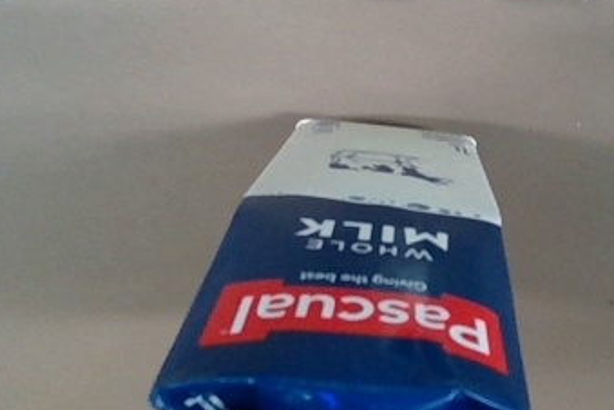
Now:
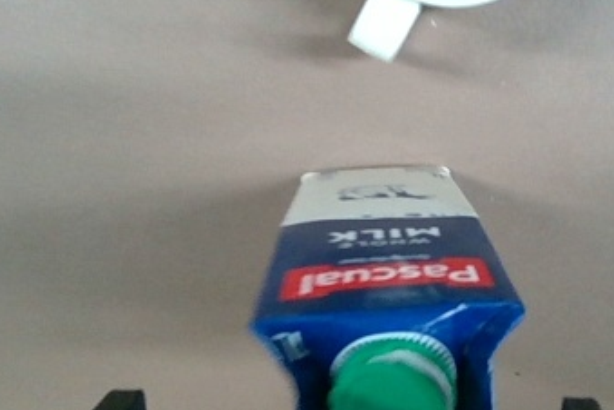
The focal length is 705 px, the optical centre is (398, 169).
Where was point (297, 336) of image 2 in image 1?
moved
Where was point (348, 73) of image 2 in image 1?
[416, 3]
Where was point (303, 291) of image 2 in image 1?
moved
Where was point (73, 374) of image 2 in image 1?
[155, 345]
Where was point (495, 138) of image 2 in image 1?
[580, 60]
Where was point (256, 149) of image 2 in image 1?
[321, 96]
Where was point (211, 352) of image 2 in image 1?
hidden
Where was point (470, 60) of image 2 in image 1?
out of view
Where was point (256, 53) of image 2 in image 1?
out of view
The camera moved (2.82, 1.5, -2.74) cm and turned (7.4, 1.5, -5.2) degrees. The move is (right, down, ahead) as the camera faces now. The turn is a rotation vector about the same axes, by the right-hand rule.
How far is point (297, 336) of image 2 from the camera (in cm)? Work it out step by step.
Same point in image 1: it moved, so can't triangulate
Depth ≈ 18.0 cm
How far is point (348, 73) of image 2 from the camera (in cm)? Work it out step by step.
Same point in image 1: (416, 3)
Lens distortion: small
Without the rotation = (416, 3) rotated by (-7.4, -1.5, 5.2) degrees = (408, 98)
Parallax in x = 408 - 348 = 60 px
Pixels from centre = 408 - 398 = 10 px
Depth = (focal length * move right - pixels from centre * move ahead) / parallax = (705 * 2.82 - 10 * (-2.74)) / 60 = (1988.1 - (-27.4)) / 60 = 2015.5 / 60 = 33.6 cm
